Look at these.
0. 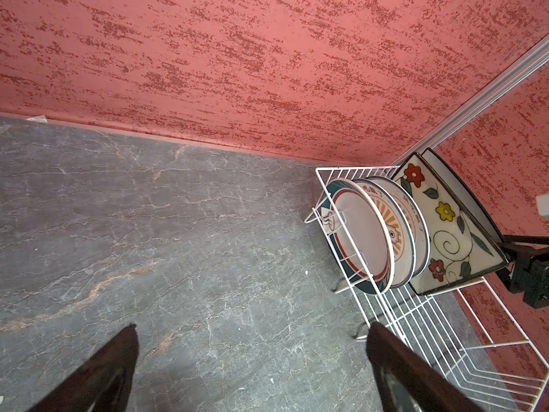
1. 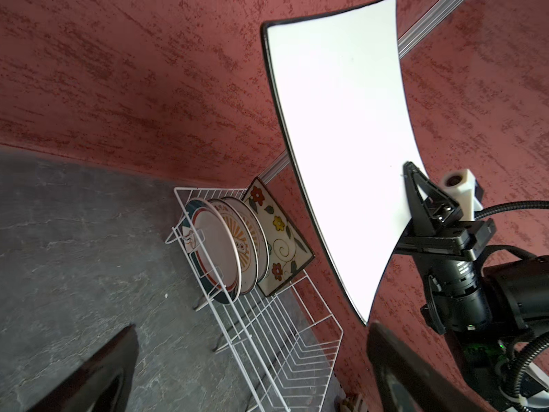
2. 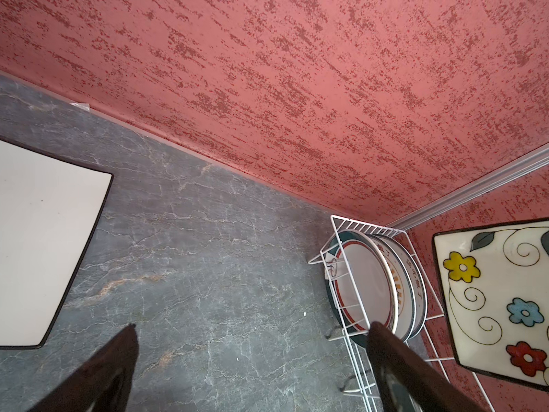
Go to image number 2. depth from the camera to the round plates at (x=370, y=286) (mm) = 431
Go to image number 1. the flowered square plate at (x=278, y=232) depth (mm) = 520
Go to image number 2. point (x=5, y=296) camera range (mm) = 206
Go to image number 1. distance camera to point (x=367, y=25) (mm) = 213
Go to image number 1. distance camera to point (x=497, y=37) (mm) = 639
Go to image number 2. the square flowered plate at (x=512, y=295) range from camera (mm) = 388
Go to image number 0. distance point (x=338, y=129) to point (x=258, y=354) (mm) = 509
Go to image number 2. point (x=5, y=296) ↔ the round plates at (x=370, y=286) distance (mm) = 494
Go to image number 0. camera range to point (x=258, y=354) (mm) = 348
